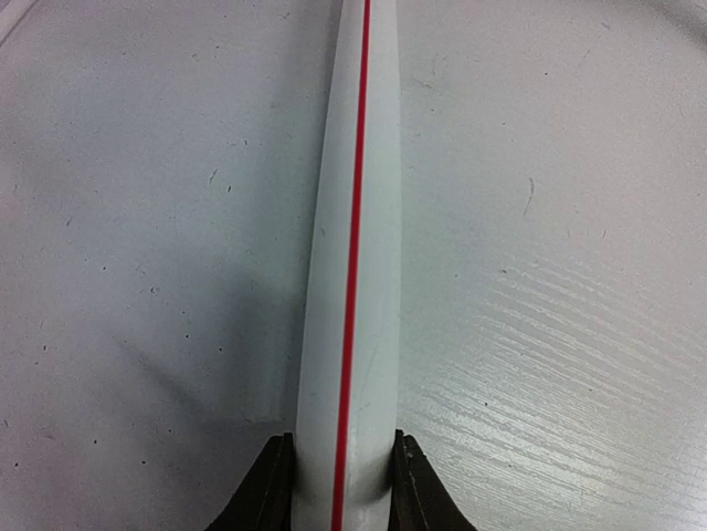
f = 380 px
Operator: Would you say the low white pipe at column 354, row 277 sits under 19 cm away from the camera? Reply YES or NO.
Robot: YES
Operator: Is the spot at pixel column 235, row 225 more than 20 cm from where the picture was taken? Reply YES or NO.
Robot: NO
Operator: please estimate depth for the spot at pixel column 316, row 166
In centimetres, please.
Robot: Roughly 13.2 cm from the viewpoint.
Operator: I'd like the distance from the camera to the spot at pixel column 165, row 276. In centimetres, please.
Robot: I'd say 12.2 cm.
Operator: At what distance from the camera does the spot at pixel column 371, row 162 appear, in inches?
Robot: 4.8 in.
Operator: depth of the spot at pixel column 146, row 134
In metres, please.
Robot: The camera is 0.147 m from the spot at pixel column 146, row 134.
